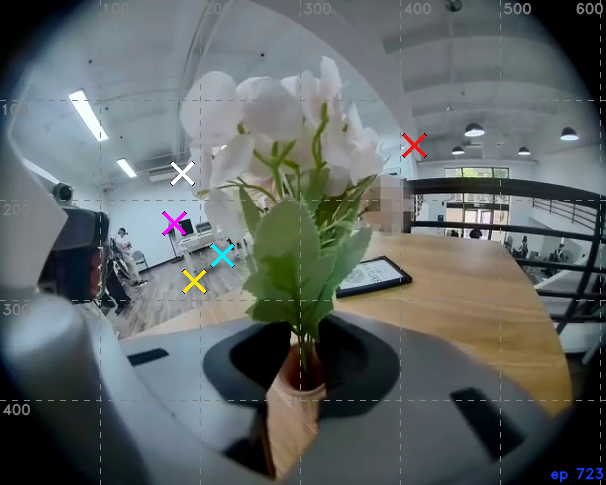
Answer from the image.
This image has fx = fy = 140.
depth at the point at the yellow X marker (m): 2.33
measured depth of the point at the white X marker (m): 3.64
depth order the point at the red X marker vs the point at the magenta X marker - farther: point at the magenta X marker
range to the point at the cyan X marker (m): 3.67
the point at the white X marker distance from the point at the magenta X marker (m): 1.72
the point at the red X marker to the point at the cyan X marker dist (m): 6.73
